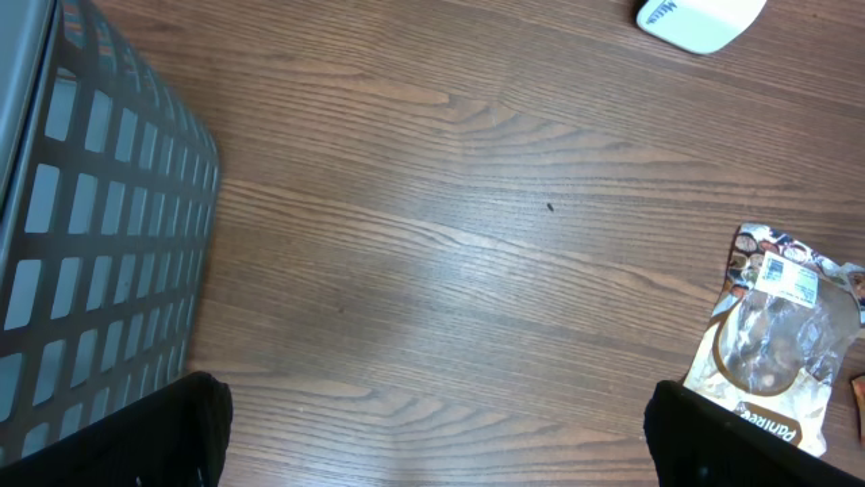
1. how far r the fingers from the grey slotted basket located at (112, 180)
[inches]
8.1 in, roughly.
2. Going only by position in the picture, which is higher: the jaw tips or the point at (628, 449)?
In the picture, the jaw tips appear higher than the point at (628, 449).
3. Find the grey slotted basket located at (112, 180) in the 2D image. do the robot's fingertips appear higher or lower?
In the 2D image, the robot's fingertips appear lower than the grey slotted basket located at (112, 180).
